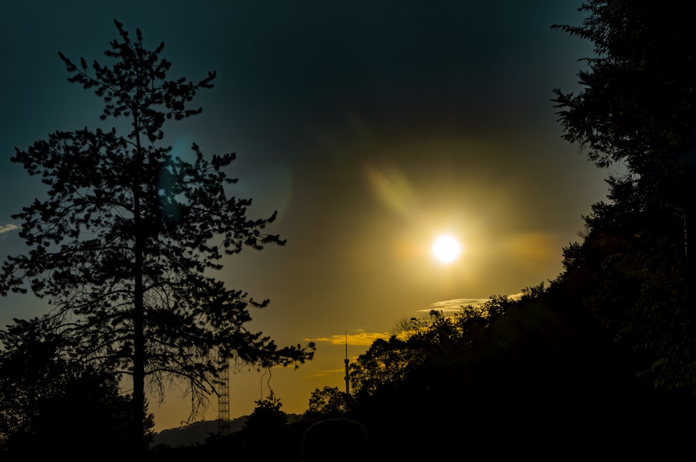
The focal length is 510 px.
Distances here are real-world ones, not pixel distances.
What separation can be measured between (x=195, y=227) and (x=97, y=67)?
5.76 metres

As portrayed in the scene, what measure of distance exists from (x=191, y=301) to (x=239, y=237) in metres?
2.50

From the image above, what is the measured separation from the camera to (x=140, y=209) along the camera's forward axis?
16.0 metres

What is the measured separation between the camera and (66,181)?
14977 millimetres

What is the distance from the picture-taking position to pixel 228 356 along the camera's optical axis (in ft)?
52.9

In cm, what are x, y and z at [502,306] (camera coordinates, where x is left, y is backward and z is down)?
(-1886, -6234, 924)

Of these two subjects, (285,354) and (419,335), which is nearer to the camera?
(285,354)

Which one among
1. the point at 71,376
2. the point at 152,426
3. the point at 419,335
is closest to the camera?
the point at 71,376

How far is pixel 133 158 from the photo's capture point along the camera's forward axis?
52.1ft

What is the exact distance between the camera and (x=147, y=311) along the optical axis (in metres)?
15.9

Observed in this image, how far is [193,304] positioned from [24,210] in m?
5.49

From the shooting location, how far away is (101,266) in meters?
15.6

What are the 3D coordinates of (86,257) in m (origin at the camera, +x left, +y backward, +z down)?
(7.96, -15.52, 0.82)

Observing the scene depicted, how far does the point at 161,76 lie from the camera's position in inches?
650

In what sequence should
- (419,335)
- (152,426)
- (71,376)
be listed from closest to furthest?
1. (71,376)
2. (152,426)
3. (419,335)

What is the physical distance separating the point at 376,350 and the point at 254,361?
2489 inches

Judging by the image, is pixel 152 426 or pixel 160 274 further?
pixel 152 426

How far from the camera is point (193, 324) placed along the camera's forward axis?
15.9 metres

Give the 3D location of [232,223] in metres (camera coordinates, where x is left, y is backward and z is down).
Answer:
(3.70, -16.28, -0.23)

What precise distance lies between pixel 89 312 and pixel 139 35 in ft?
28.4

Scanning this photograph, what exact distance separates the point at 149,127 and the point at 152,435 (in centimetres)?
4350

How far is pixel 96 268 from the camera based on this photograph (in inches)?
611
